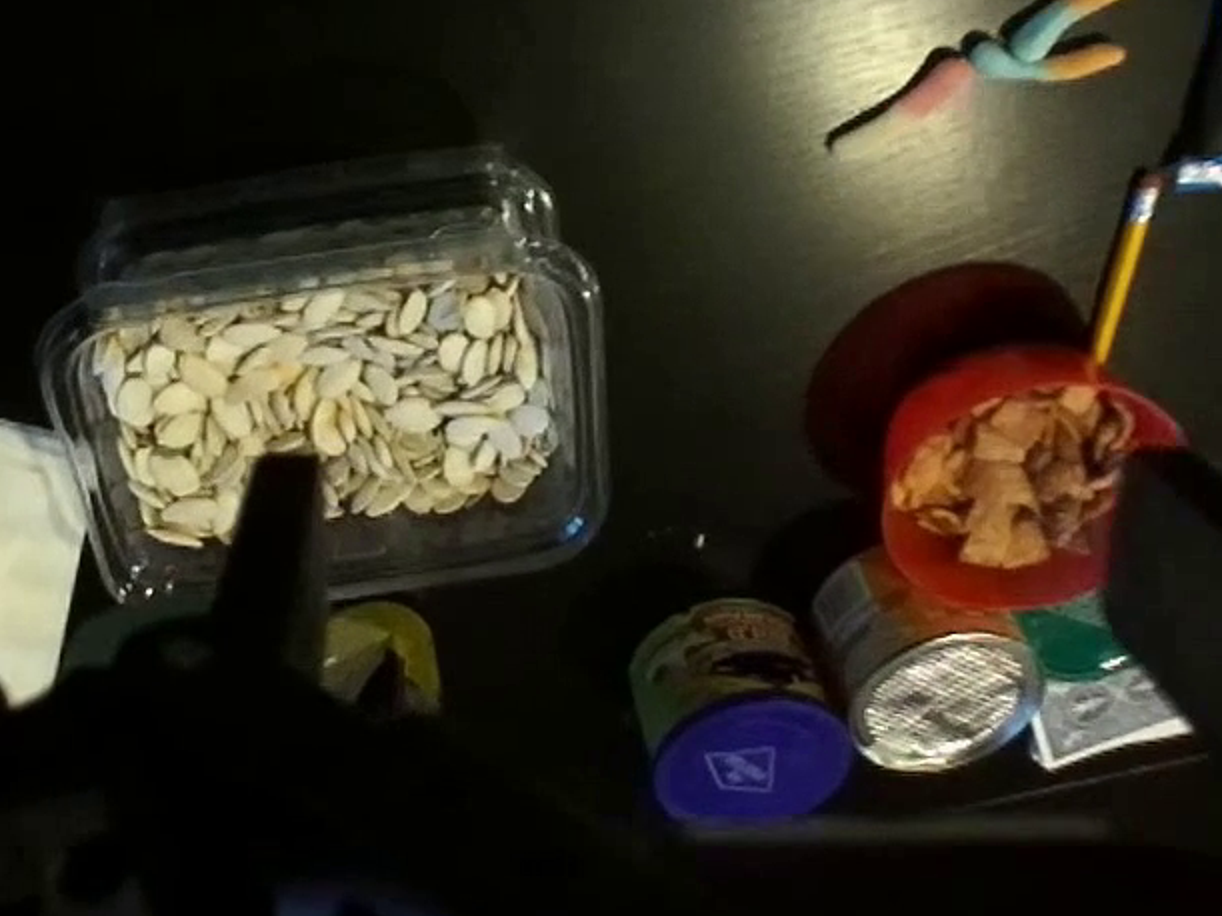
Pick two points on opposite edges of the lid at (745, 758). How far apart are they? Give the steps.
Real size: about 8.6 cm
Opposite edges: (657, 758), (853, 758)
Size in pixels = 853 - 657 = 196 px
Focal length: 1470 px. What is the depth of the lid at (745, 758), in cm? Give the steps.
Depth = focal length * real size / size in pixels = 1470 * 8.6 / 196 = 64.5 cm
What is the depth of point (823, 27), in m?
0.503
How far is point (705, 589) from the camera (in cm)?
65.3
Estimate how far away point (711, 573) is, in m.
0.649
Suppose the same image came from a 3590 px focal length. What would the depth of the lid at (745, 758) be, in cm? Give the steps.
Depth = focal length * real size / size in pixels = 3590 * 8.6 / 196 = 157.5 cm
